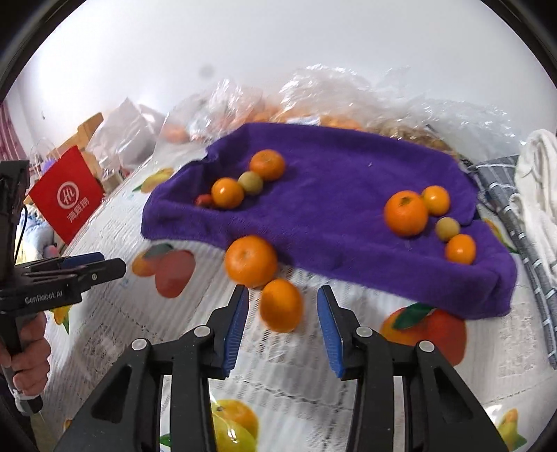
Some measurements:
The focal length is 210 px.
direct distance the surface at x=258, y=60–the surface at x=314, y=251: 42.2 cm
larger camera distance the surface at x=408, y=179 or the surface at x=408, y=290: the surface at x=408, y=179
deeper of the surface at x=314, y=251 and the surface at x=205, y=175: the surface at x=205, y=175
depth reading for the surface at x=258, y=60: 33.0 cm
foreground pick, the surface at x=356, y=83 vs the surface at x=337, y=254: the surface at x=337, y=254
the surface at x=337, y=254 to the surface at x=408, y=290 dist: 6.5 cm
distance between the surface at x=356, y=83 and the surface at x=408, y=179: 19.1 cm
